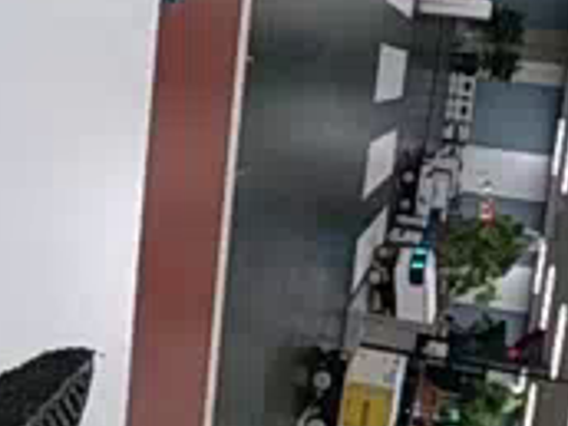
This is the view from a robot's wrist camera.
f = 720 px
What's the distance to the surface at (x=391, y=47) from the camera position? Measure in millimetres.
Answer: About 7157 millimetres from the camera.
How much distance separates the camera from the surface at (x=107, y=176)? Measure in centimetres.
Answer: The depth is 52.8 centimetres.
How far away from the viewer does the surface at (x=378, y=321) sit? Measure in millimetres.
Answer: Somewhere near 6936 millimetres.
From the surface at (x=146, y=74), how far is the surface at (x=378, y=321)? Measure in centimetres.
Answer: Approximately 656.8 centimetres.
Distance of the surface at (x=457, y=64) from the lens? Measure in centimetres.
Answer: It's roughly 1299.7 centimetres from the lens.
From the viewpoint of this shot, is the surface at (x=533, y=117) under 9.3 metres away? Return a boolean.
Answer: False
